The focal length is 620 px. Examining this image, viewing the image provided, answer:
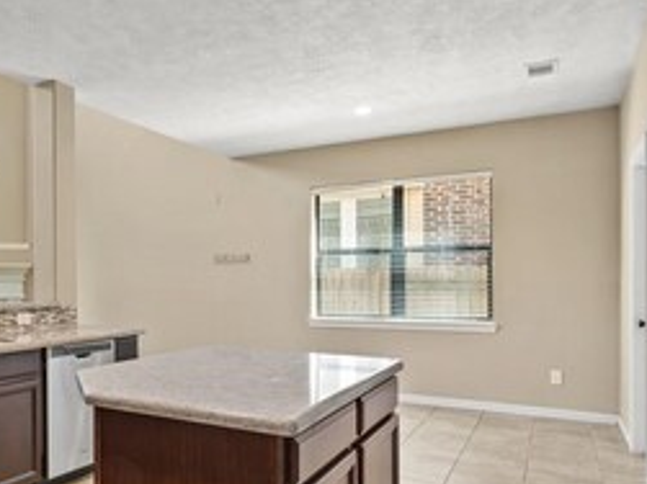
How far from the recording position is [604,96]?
5261 mm

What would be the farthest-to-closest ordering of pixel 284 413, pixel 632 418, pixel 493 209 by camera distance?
pixel 493 209 > pixel 632 418 > pixel 284 413

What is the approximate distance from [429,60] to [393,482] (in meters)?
2.62

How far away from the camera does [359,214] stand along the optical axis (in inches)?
248

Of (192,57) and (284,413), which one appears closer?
(284,413)

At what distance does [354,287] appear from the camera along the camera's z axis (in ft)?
20.6

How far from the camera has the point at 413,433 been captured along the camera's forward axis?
4.86 metres

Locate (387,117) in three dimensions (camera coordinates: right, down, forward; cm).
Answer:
(42, -100, 538)

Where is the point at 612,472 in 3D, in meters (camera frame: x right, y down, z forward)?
(1.63, 1.40, 4.20)

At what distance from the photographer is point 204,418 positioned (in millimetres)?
1518

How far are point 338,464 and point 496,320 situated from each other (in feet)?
13.4

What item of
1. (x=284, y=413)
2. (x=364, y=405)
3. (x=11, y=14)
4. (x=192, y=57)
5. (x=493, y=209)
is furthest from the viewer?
(x=493, y=209)

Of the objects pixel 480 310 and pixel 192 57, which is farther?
pixel 480 310

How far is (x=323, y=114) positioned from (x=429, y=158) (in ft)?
4.13

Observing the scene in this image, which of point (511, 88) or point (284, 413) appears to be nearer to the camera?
point (284, 413)

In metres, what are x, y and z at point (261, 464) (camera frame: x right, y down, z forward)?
(-0.17, 0.56, 1.53)

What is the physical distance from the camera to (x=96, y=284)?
23.5ft

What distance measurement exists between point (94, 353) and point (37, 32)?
1.82m

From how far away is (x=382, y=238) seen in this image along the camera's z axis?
6.21 m

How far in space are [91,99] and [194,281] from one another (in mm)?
2876

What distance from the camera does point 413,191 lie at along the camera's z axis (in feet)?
20.1

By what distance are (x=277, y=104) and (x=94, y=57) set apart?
1.59 meters

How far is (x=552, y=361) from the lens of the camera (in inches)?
220
